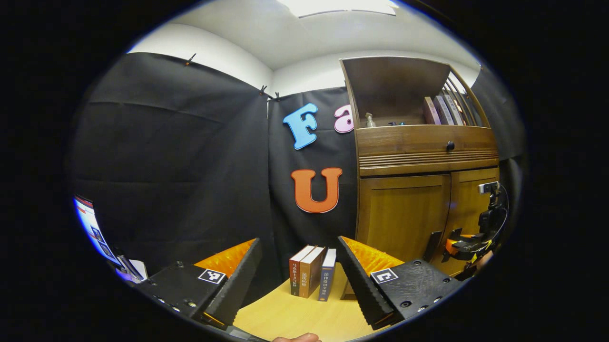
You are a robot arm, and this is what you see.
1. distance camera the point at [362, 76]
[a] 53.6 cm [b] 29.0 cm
a
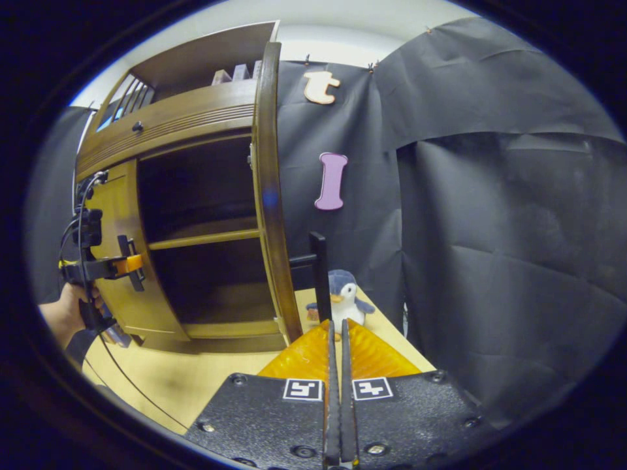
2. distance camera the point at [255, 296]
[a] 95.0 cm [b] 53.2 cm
b
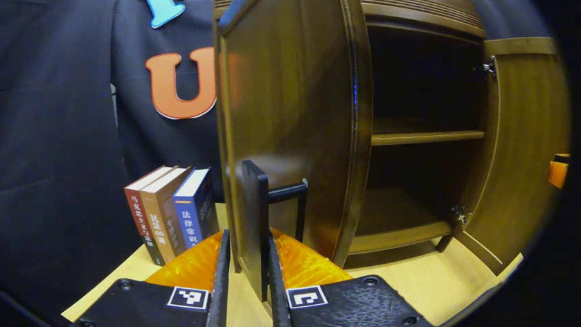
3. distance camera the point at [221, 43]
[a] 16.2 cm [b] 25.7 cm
b
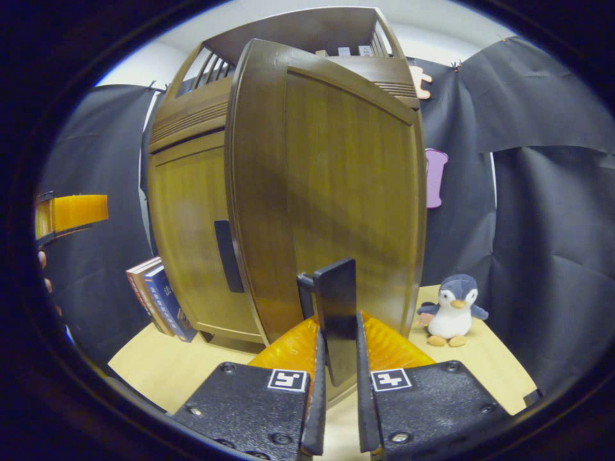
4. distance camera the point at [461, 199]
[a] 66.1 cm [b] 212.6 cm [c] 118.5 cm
a
